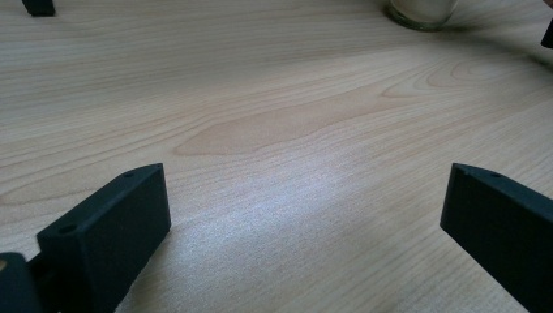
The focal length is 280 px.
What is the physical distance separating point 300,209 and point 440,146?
76 millimetres

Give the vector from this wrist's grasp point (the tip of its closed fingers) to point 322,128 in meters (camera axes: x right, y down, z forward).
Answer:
(0.010, -0.019, 0.004)

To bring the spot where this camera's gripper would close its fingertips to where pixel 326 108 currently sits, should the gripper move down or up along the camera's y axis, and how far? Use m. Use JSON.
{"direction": "up", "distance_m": 0.029}

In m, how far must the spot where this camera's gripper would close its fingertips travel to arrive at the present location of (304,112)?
0.03

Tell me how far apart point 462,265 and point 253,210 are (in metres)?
0.07

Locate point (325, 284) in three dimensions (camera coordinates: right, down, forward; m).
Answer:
(0.013, 0.034, 0.075)

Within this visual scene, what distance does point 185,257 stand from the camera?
0.07m

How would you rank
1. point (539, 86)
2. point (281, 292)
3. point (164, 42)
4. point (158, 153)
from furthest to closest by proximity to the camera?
point (539, 86) > point (164, 42) > point (158, 153) > point (281, 292)

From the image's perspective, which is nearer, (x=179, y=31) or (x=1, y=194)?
(x=1, y=194)

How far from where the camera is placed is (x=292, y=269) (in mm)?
76

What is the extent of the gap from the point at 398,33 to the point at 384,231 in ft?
0.57

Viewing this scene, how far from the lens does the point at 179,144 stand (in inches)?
3.86

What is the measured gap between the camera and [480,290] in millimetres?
81

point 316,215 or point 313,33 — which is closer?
point 316,215

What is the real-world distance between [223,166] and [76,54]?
0.09 metres

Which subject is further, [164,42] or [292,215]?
[164,42]

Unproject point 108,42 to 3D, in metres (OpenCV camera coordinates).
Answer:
(-0.079, -0.054, 0.132)

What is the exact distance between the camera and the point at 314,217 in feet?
0.29

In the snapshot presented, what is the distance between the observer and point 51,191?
7.8cm

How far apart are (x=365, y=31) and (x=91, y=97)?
6.85 inches

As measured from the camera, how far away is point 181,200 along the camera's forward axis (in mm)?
84

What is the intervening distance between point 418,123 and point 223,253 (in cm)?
10.8

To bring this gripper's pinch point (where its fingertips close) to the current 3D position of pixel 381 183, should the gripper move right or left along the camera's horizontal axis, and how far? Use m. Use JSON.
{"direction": "right", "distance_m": 0.029}

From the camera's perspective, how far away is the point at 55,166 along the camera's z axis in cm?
8.4

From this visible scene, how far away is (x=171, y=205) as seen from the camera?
3.23 inches

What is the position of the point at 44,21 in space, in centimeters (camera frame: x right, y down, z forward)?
(-11.0, -6.4, 13.4)

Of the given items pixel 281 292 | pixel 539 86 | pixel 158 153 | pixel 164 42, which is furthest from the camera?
pixel 539 86
